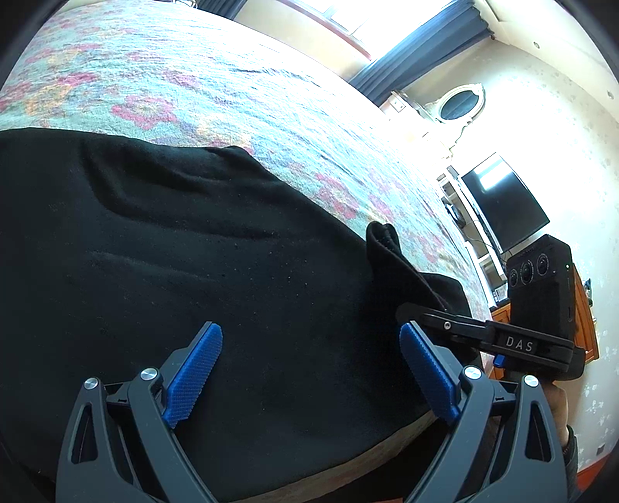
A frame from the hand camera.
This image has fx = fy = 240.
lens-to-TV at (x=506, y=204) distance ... 1.428 m
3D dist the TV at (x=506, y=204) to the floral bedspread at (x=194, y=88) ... 2.170 m
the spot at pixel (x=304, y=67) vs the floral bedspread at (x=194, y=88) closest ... The floral bedspread at (x=194, y=88)
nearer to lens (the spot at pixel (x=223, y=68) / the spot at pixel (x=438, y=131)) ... The spot at pixel (x=223, y=68)
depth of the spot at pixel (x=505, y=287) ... 1.344 m
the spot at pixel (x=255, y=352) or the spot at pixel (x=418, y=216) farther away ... The spot at pixel (x=418, y=216)
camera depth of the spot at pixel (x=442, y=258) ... 0.495 m
